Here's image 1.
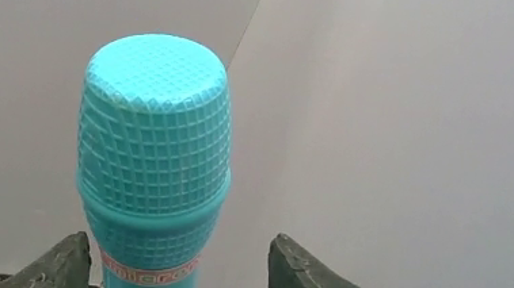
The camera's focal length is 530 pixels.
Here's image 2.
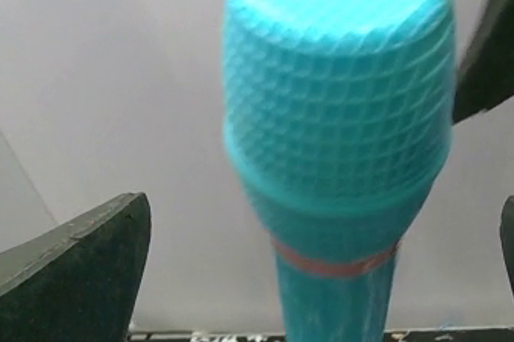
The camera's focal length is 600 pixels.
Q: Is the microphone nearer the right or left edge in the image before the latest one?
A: Left.
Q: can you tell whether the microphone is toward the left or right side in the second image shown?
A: Right.
